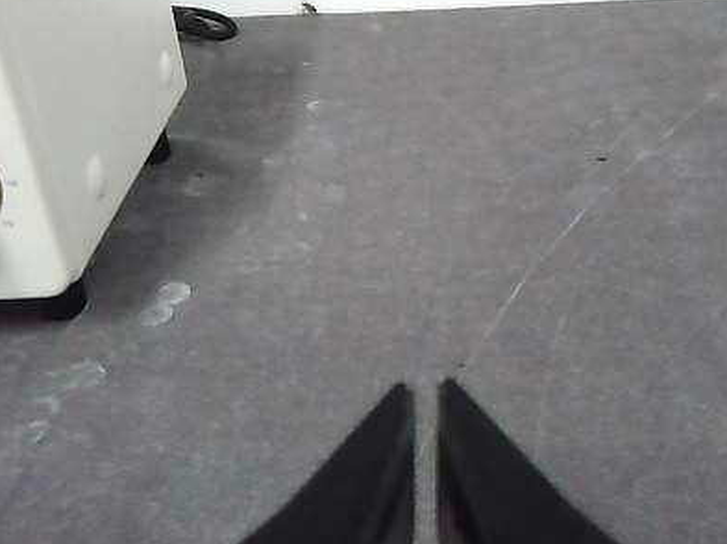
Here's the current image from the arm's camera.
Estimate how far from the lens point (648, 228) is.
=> 0.39 meters.
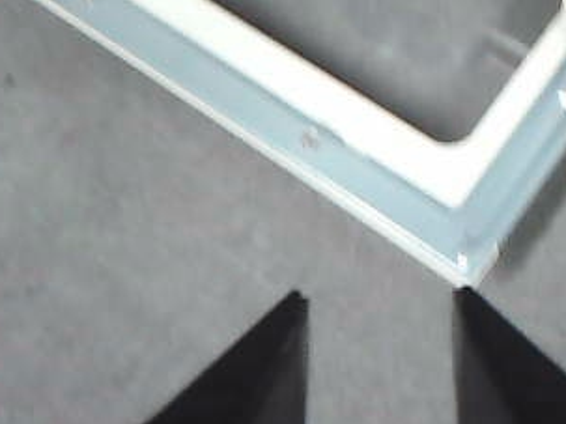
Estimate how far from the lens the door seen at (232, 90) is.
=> 0.35 meters.
